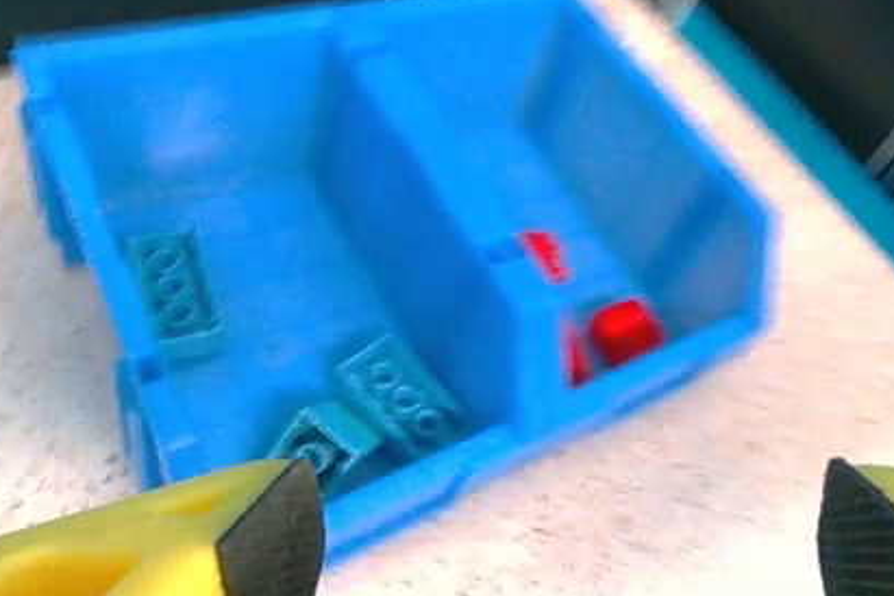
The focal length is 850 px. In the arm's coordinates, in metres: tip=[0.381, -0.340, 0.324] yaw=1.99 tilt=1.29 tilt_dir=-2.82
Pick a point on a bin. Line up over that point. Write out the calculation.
Bin: at (668, 201)
Spot straight below the gripper: below the picture
Offset right in the picture: about 0.135 m
Offset up in the picture: about 0.307 m
Picture right, in the arm's axes = (cos(yaw), sin(yaw)) = (cos(1.99), sin(1.99)) = (-0.407, 0.913)
Picture up, in the arm's axes = (-sin(yaw), cos(yaw)) = (-0.913, -0.407)
Move = offset right * picture right + offset up * picture up = 0.135 * (-0.407, 0.913) + 0.307 * (-0.913, -0.407) = (-0.335, -0.002) m
Goal = tip + move = (0.381, -0.340) + (-0.335, -0.002) = (0.046, -0.342) m
Distance to move = sqrt((-0.335)^2 + (-0.002)^2) = 0.335 m
Lined up to begin with (within 0.02 m)? 0.335 >= 0.02, so no
